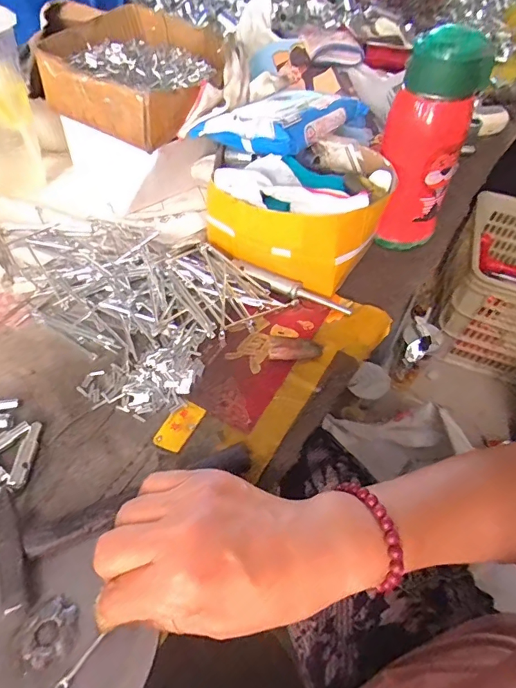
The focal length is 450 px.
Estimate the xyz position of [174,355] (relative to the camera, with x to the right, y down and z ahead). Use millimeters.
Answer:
(-76, 10, 415)

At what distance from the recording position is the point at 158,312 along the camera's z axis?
0.433 metres

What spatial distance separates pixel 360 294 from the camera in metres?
0.854

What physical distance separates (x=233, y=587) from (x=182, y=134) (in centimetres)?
41.8

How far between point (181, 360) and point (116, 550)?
0.195m

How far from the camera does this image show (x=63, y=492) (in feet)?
1.088

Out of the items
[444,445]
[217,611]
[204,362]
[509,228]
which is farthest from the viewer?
[509,228]

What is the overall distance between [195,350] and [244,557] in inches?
8.71

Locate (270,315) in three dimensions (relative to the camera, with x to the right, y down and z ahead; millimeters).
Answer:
(13, -29, 456)

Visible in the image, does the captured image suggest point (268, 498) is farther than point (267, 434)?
No

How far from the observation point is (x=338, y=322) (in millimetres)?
449

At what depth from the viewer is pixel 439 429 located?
876mm

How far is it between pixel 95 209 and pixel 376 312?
36.9 cm

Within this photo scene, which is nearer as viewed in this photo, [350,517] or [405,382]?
[350,517]

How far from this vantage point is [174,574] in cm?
22.4

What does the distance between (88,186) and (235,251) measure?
24.1cm

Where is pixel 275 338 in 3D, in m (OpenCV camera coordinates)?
(0.016, -0.005, 0.425)

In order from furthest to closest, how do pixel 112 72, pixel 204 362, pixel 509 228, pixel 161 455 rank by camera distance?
pixel 509 228, pixel 112 72, pixel 204 362, pixel 161 455

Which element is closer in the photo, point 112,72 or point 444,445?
point 112,72

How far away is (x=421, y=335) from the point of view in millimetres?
962

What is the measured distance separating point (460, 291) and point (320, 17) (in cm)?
61.5

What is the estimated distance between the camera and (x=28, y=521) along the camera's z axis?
0.315m

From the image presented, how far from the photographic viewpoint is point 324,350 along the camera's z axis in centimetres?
43.2
